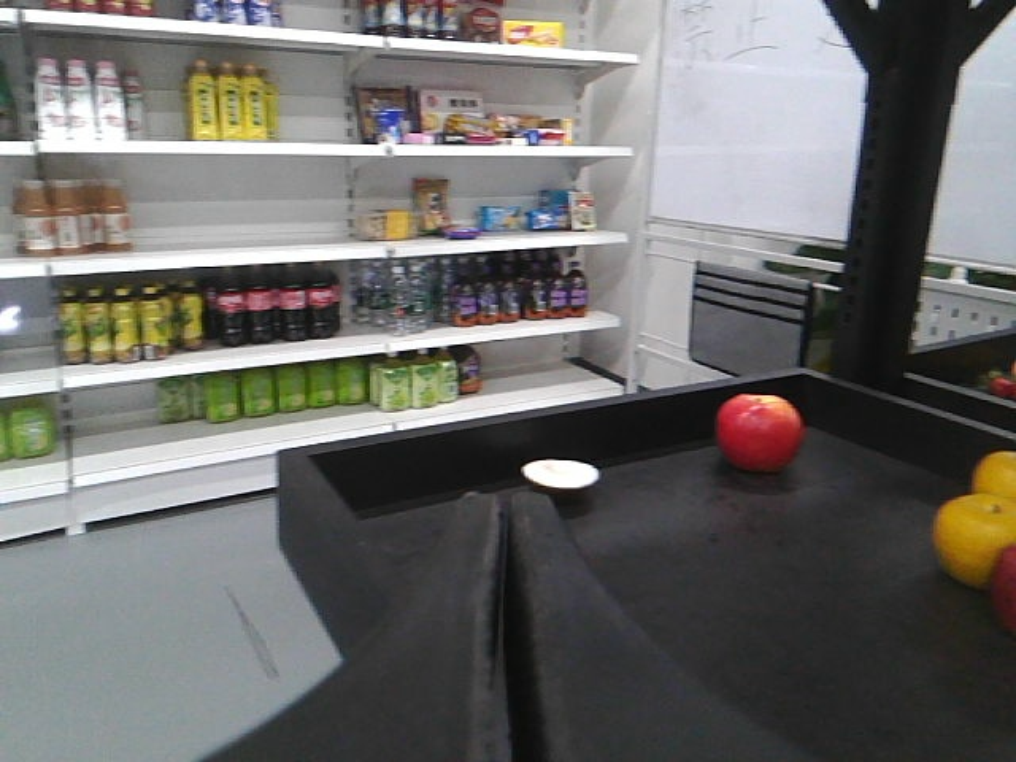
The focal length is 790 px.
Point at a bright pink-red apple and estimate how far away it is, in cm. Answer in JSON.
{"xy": [759, 429], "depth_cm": 87.5}
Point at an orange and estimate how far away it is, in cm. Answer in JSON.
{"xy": [975, 524], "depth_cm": 67.4}
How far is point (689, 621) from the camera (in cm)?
62.6
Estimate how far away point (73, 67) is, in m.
1.976
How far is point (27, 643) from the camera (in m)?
1.647
